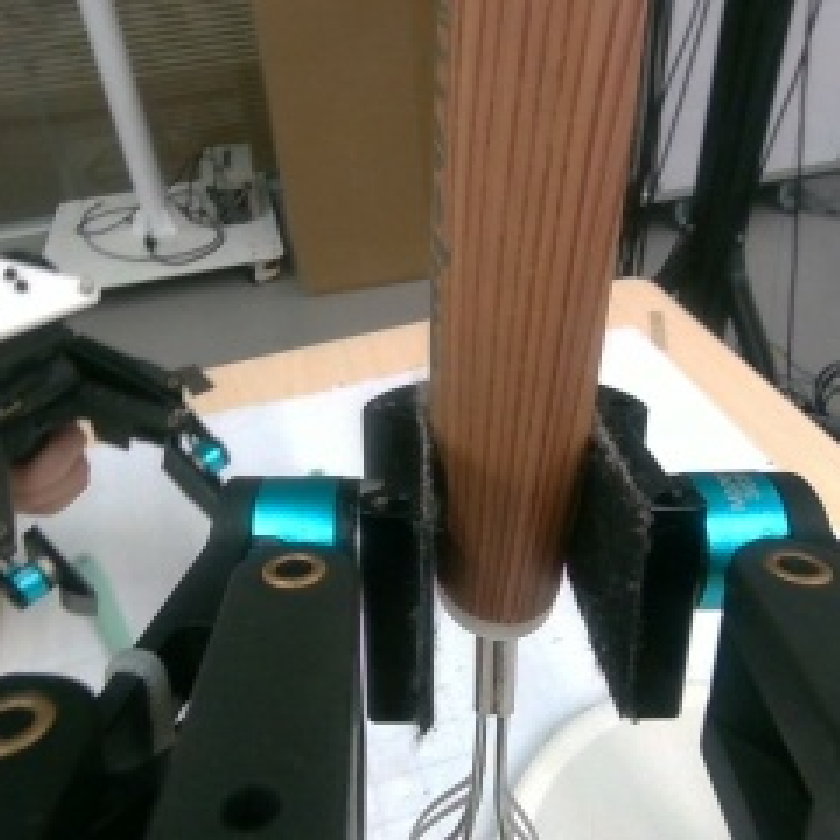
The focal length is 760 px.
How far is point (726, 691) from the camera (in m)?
0.07
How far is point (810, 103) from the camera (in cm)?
218.2
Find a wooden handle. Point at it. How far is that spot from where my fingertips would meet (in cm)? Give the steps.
Where the fingertips would meet: at (480, 462), depth ≈ 11.2 cm
Wooden handle: at (540, 57), depth ≈ 6.6 cm
Forward = object depth − fingertip depth = 6.6 − 11.2 = -4.6 cm
Right of the fingertips ≈ 0.2 cm
Down from the fingertips ≈ -3.8 cm
Total distance = √(forward² + right² + down²) = √((-4.6)² + 0.2² + (-3.8)²) = 6.0 cm
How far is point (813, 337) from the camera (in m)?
1.78
